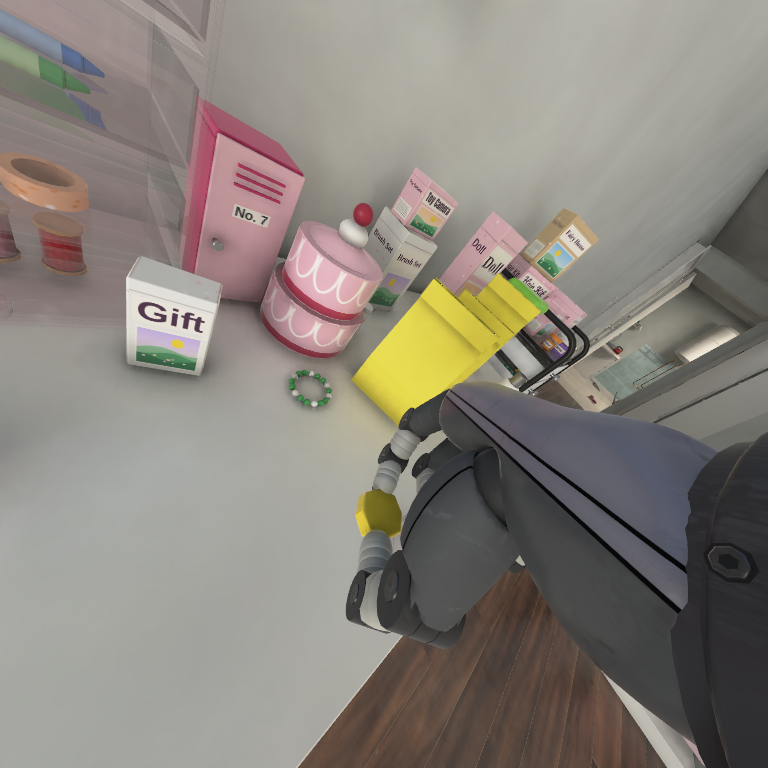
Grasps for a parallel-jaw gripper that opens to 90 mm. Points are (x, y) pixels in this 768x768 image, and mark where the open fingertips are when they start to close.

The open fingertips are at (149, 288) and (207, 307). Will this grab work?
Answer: No

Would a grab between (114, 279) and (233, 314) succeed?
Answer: Yes

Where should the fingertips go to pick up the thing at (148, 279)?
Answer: [[108, 293], [230, 323]]

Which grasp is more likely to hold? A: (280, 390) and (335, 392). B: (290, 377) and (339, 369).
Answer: A

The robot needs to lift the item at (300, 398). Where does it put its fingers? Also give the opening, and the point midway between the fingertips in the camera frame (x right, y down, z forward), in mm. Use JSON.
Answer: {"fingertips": [[282, 373], [335, 405]], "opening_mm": 80, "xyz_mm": [-100, 8, 363]}

